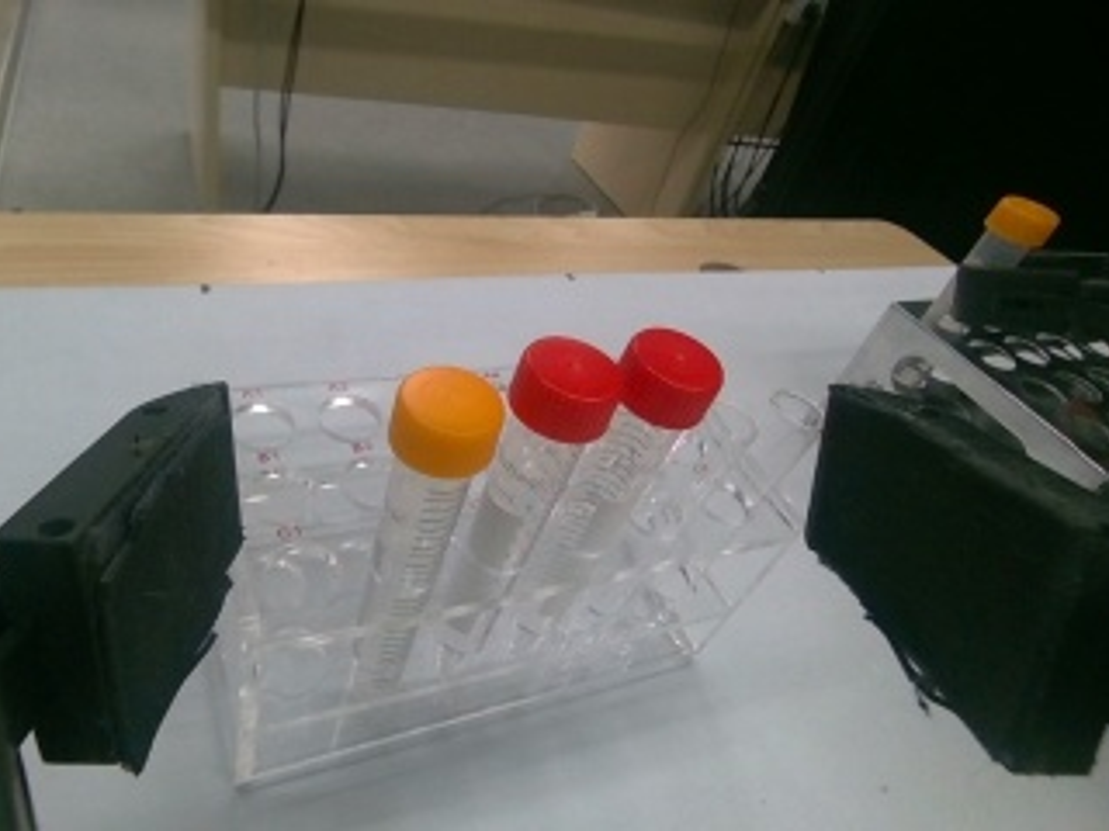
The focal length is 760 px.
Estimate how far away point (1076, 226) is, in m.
1.047
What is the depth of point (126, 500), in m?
0.070
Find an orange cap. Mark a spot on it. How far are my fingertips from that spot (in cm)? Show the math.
Where the fingertips would meet: at (513, 429), depth ≈ 11.2 cm
Orange cap: at (448, 403), depth ≈ 13.9 cm
Ahead = object depth − fingertip depth = 13.9 − 11.2 = 2.7 cm
Right of the fingertips ≈ -0.9 cm
Down from the fingertips ≈ -0.4 cm
Straight-line distance = √(ahead² + right² + down²) = √(2.7² + (-0.9)² + (-0.4)²) = 2.9 cm
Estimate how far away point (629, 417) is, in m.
0.157
